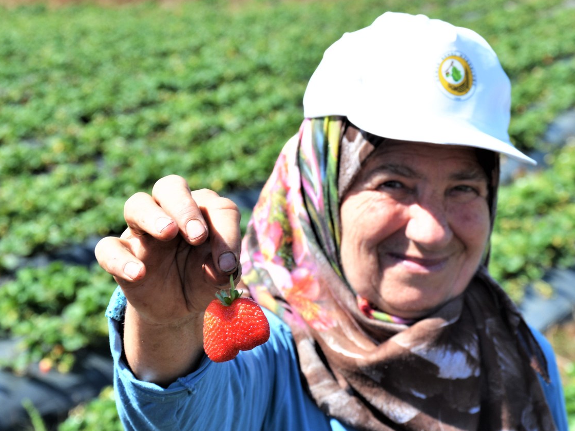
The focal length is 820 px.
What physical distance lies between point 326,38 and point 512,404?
33.7ft

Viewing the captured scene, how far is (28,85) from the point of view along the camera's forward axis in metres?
8.55

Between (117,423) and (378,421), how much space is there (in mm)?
2228

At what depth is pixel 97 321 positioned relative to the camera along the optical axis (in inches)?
155

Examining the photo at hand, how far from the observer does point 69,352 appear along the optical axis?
3.88m

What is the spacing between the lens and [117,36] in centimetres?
1150

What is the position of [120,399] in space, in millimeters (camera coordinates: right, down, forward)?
(-225, 249, 1112)

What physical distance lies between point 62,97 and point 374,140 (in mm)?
7015

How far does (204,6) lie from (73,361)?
1203 centimetres

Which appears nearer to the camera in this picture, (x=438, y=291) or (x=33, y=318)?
(x=438, y=291)

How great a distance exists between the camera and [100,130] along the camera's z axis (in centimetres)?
680

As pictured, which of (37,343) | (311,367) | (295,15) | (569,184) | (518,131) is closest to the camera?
(311,367)

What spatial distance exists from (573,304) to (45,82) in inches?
250

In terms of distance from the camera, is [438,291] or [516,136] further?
[516,136]

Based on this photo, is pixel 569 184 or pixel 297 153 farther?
pixel 569 184

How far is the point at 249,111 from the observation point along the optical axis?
24.6 feet

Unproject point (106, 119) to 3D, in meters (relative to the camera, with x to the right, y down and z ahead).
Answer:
(-1.61, -0.85, 7.36)

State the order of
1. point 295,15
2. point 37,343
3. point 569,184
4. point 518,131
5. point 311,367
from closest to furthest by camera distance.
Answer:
point 311,367
point 37,343
point 569,184
point 518,131
point 295,15

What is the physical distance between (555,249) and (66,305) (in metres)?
2.86

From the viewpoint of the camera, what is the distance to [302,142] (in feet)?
4.91

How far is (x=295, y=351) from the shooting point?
56.7 inches

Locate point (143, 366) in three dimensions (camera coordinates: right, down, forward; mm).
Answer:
(-187, 197, 1071)

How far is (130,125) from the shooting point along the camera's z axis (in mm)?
7041
